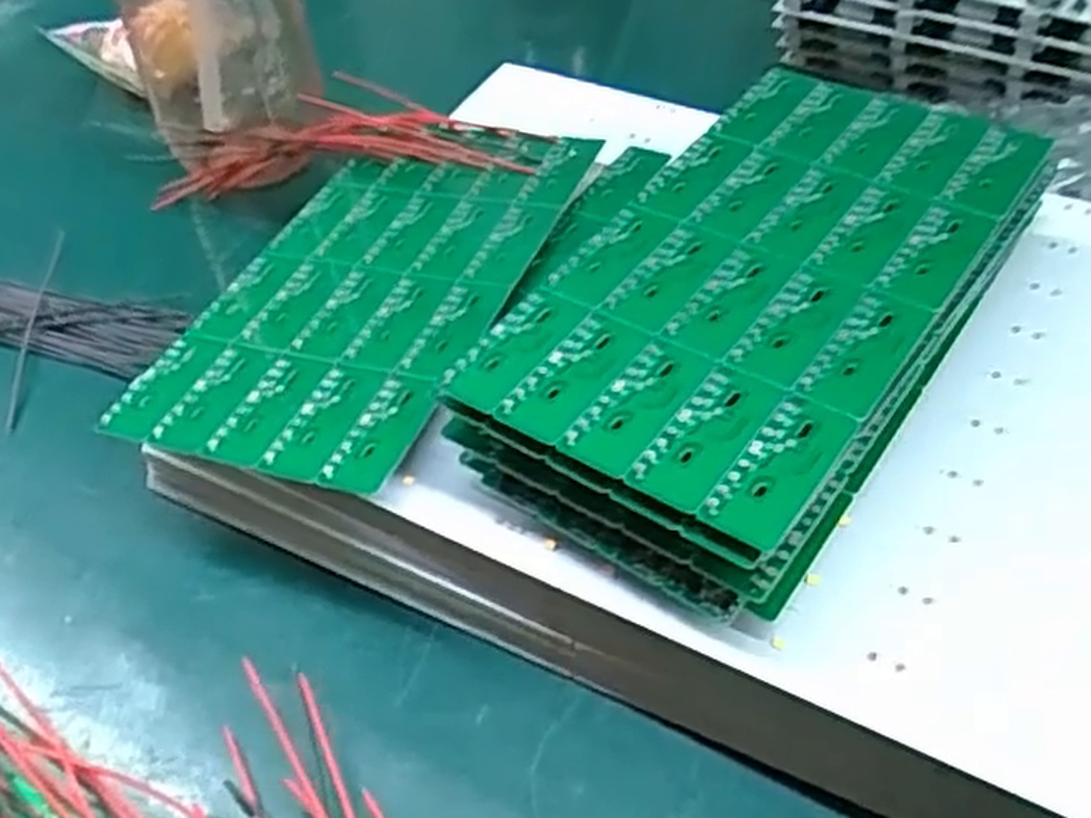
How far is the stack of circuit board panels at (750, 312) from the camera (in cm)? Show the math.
Edges: (883, 93), (590, 550)
Physical size ≈ 16.4 cm
Size in the image = sqrt((883 - 590)^2 + (550 - 93)^2) = 543 px
Focal length ≈ 1060 px
Depth = focal length * physical size / size in the image = 1060 * 16.4 / 543 = 32.0 cm
